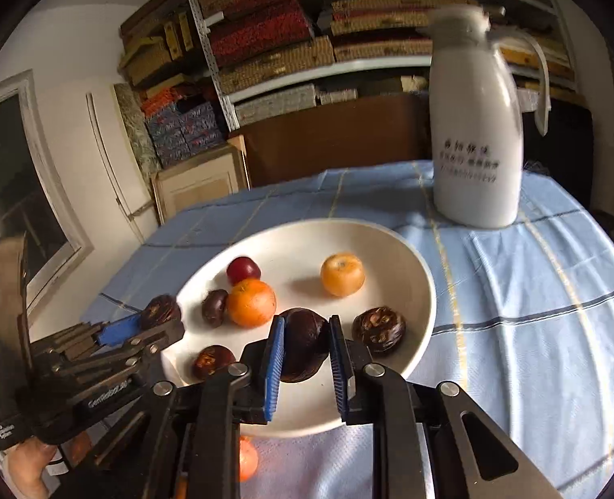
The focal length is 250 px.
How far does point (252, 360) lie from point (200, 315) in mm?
192

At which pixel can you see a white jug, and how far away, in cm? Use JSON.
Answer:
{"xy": [479, 147], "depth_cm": 22.0}

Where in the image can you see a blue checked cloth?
(527, 288)

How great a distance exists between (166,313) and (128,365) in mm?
76

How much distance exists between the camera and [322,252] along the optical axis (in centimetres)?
29.8

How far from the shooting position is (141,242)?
1232 millimetres

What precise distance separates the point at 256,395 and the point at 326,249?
24.0 centimetres

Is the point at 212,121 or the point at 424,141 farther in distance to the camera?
the point at 212,121

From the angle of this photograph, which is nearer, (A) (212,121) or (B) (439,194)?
(B) (439,194)

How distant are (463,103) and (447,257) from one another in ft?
0.61

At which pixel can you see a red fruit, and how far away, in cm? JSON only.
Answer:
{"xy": [244, 268], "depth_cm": 26.0}

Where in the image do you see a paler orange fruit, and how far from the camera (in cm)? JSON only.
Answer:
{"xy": [342, 274], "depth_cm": 22.0}

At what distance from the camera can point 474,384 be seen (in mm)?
132

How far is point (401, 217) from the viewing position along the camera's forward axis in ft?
1.10

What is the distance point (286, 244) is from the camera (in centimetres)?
31.5

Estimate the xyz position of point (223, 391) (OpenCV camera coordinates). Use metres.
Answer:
(-0.025, 0.042, 0.062)

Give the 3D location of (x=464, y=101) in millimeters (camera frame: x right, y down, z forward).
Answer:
(182, -174, 207)

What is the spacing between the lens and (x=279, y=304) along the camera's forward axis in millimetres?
250

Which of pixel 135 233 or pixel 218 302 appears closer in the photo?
pixel 218 302

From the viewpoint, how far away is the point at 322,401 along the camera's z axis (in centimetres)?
15.2

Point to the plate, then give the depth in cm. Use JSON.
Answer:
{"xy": [418, 268], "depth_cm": 20.4}

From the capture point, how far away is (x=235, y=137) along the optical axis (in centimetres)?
105.7
